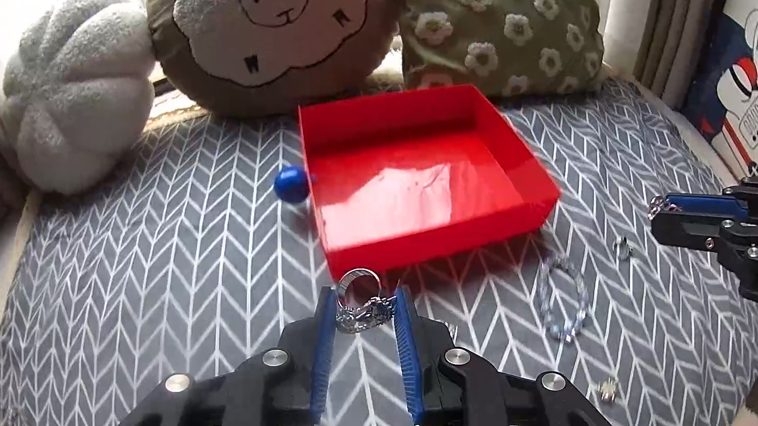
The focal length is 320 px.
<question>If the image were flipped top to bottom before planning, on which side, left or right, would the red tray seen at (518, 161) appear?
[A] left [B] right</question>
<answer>B</answer>
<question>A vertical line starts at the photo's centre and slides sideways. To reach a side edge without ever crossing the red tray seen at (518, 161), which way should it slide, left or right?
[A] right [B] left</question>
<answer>B</answer>
